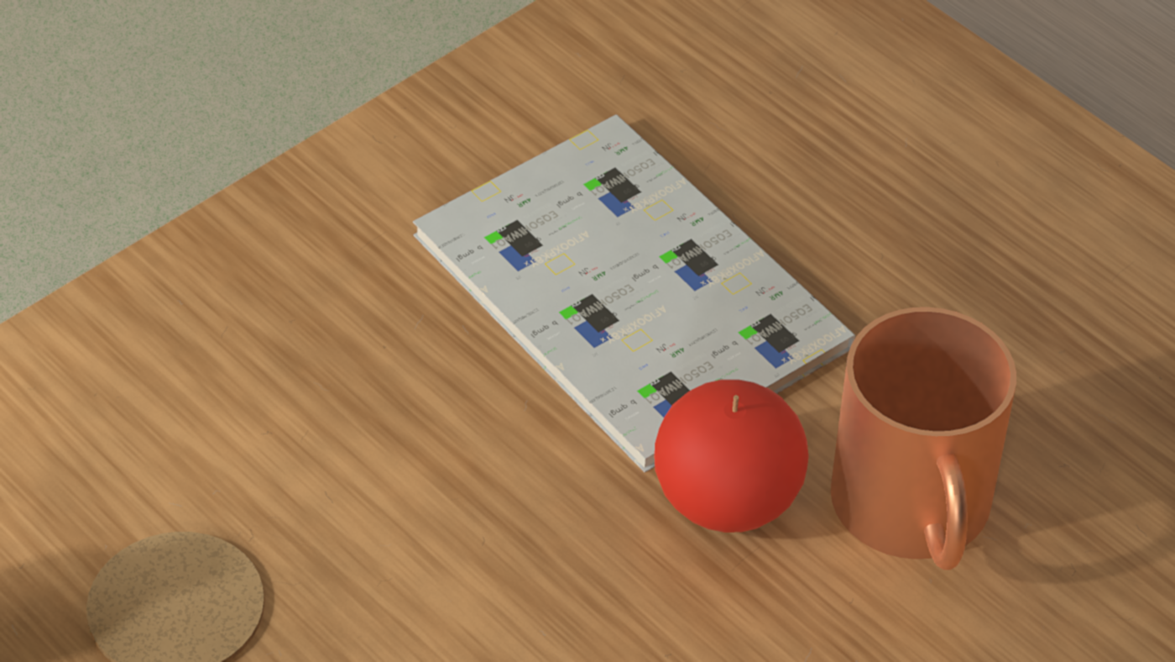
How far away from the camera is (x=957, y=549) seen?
1.365 m

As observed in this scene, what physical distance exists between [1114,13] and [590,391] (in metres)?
0.380

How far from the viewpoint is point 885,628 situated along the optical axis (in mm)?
1401

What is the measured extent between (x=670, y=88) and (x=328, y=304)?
0.259 meters

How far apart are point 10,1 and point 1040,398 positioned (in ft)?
6.015

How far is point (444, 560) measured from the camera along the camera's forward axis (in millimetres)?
1425

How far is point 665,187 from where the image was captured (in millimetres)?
1586

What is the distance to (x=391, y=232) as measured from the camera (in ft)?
5.170

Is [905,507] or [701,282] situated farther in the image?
[701,282]

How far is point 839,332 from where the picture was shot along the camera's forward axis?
1.516m

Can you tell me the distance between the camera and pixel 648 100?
1.649m

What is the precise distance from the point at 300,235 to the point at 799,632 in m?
0.379

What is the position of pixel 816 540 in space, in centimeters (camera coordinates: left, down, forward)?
(-11.8, 10.8, 143.7)

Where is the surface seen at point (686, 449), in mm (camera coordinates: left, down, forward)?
(-49, 59, 1397)

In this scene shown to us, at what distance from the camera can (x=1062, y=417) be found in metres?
1.494

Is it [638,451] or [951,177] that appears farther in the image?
[951,177]

